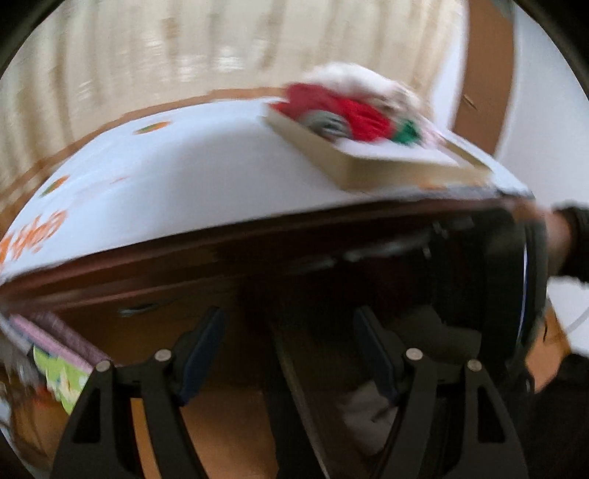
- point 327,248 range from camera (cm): 17.0
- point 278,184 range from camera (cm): 16.5
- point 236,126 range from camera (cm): 28.9
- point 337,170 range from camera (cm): 16.9
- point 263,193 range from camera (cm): 15.5
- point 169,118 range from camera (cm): 37.0
